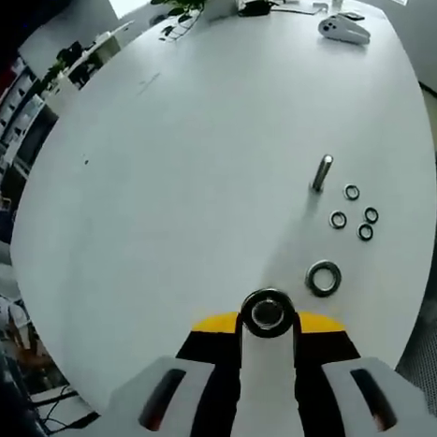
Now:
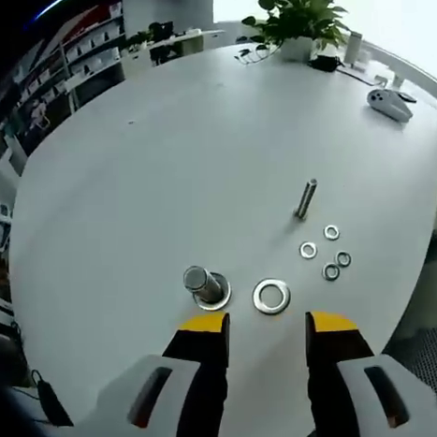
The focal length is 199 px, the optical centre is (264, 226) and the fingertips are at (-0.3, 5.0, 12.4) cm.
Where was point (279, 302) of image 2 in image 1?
[332, 280]
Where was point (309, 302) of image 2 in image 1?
[356, 269]
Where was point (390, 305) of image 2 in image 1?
[421, 244]
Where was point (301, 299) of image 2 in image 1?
[349, 269]
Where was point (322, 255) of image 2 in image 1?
[351, 219]
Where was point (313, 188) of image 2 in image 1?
[328, 164]
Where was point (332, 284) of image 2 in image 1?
[370, 244]
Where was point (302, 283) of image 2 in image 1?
[343, 253]
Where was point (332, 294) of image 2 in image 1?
[372, 253]
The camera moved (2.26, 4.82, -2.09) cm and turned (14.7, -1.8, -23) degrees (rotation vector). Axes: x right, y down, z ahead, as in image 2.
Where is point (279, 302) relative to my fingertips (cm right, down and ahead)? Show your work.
Same point in image 1: (332, 280)
Lens distortion: small
With the camera's turn undone = (332, 280) rotated by (-14.7, 1.8, 23) degrees = (307, 368)
Shift in y = 368 - 302 = 66 px
Pixels from centre = 368 - 226 = 142 px
Depth = (focal length * move down - pixels from centre * move ahead) / shift = (199 * 4.82 - 142 * (-2.09)) / 66 = (959.18 - (-296.78)) / 66 = 1255.96 / 66 = 19.0 cm
Right of the camera ~ 1.6 cm
Down from the camera ~ 7.7 cm
Offset = (right, down, depth) - fingertips = (1.6, 7.7, 19.0) - (-0.3, 5.0, 12.4) = (1.9, 2.7, 6.6) cm
Between the fingers? no
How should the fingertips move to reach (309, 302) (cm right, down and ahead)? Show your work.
Same point in image 1: (356, 269)
Lens distortion: noticeable, but triangulation still works here
With the camera's turn undone = (356, 269) rotated by (-14.7, 1.8, 23) degrees = (337, 367)
Shift in y = 367 - 302 = 65 px
Pixels from centre = 367 - 226 = 141 px
Depth = (focal length * move down - pixels from centre * move ahead) / shift = (199 * 4.82 - 141 * (-2.09)) / 65 = (959.18 - (-294.69)) / 65 = 1253.87 / 65 = 19.3 cm
Right of the camera ~ 4.7 cm
Down from the camera ~ 8.0 cm
Offset = (right, down, depth) - fingertips = (4.7, 8.0, 19.3) - (-0.3, 5.0, 12.4) = (5.0, 3.0, 6.9) cm
Between the fingers? no
